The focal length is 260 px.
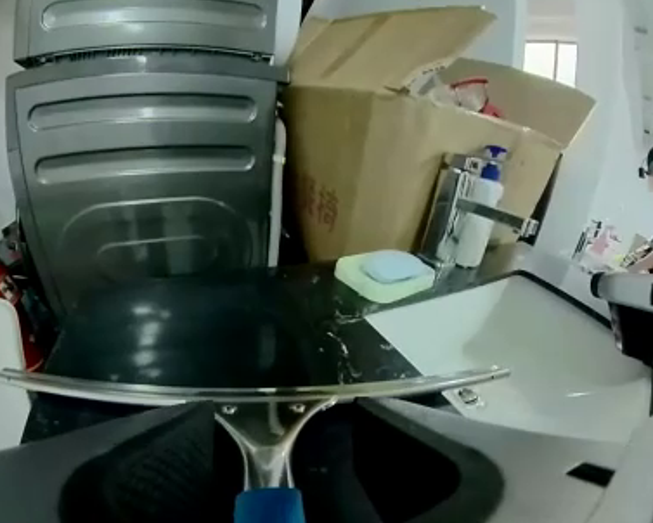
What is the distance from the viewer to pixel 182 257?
1.685ft

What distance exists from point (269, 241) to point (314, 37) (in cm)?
57.8

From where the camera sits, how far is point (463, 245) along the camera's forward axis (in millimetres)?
434

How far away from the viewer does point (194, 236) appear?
1.669 feet

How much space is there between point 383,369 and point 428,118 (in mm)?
333

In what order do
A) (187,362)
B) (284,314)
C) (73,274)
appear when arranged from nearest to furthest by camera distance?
(187,362), (284,314), (73,274)

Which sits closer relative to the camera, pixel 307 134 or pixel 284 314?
pixel 284 314

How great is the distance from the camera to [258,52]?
0.418m

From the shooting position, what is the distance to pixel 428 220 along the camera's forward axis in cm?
44.3

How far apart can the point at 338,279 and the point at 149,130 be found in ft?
1.383

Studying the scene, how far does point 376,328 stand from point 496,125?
1.320 feet

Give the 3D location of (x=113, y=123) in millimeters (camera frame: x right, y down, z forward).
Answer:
(-361, -252, 340)

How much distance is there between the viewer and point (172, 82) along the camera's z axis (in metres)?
0.363

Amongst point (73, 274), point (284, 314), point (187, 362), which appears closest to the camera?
point (187, 362)

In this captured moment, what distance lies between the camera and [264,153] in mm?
511

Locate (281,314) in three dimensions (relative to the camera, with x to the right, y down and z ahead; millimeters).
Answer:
(-43, 51, 245)

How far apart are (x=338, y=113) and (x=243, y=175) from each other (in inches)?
8.79

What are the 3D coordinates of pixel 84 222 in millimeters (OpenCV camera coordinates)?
(-461, -84, 375)

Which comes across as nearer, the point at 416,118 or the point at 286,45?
the point at 416,118

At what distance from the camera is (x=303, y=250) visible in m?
0.662

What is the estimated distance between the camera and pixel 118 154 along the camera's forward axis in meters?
0.367

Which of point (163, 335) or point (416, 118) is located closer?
point (163, 335)

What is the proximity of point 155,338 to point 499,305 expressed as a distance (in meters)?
0.445
